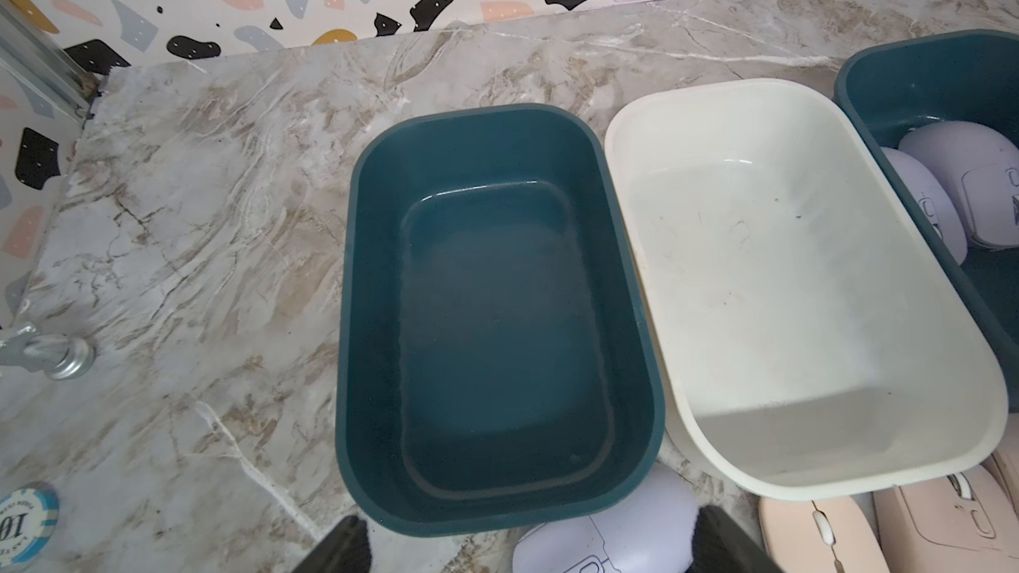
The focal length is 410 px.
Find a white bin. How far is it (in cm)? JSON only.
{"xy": [839, 387], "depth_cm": 26.5}
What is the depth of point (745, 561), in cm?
7.6
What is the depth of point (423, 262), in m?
0.307
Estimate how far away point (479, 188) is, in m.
0.329
